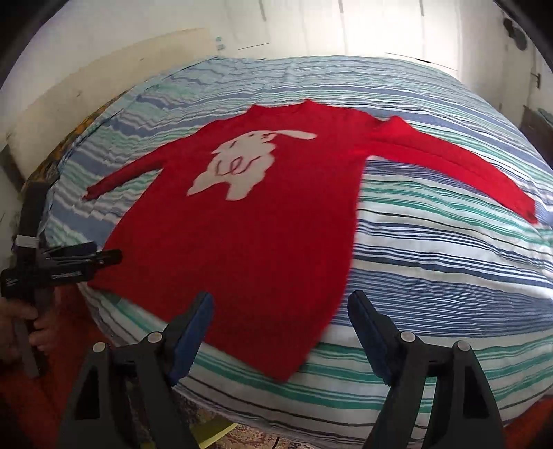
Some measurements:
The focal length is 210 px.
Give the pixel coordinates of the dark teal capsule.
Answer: not in this picture
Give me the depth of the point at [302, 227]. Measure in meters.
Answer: 0.206 m
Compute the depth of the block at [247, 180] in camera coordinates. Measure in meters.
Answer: no block in this image
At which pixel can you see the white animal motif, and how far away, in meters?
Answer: [238, 165], 0.305 m
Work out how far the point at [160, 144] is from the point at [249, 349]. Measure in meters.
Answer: 0.581 m
